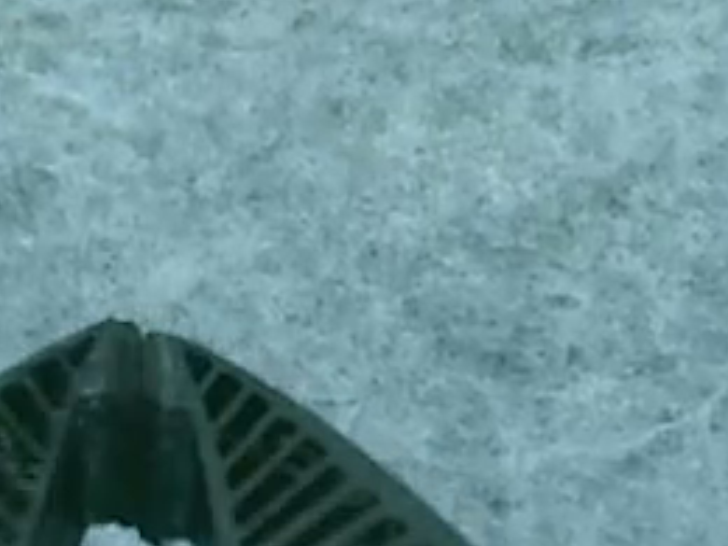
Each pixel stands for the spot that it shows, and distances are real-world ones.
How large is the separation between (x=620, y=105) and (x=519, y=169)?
17mm

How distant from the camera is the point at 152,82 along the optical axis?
16.5 cm

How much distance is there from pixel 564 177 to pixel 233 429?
0.072 metres

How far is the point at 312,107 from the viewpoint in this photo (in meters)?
0.167

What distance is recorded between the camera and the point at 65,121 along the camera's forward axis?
163 millimetres

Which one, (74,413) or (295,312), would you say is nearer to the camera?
(74,413)

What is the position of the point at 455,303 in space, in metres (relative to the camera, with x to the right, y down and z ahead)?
(0.011, 0.004, 0.164)

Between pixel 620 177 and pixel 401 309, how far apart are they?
34 mm

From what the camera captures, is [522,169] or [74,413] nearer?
[74,413]

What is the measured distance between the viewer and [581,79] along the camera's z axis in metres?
0.171

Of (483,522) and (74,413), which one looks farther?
(483,522)

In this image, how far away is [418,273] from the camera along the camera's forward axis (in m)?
0.164

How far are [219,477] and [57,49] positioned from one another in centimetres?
8.2

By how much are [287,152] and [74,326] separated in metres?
0.036

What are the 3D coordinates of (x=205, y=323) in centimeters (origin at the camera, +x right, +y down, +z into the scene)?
(-2.0, 0.6, 16.1)

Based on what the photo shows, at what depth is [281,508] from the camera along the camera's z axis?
10.1 centimetres

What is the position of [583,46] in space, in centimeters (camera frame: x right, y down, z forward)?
(3.0, -3.1, 17.2)

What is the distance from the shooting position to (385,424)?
161 millimetres

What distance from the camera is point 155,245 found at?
16.2 centimetres

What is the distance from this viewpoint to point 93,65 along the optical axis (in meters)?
0.165

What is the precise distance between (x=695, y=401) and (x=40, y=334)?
0.082 metres
